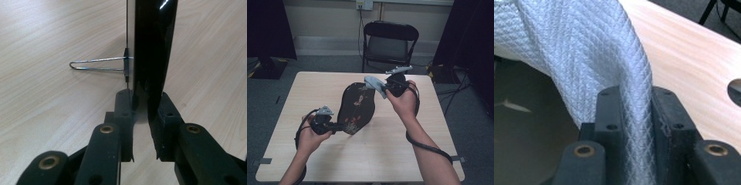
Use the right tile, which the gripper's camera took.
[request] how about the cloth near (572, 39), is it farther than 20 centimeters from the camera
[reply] No.
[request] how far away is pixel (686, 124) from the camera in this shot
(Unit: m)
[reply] 0.076
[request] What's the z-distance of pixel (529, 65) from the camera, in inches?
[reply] 4.4
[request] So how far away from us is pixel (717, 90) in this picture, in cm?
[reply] 36.7
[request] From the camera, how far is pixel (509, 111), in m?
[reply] 0.150
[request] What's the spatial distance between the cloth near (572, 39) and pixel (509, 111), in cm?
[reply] 6.9
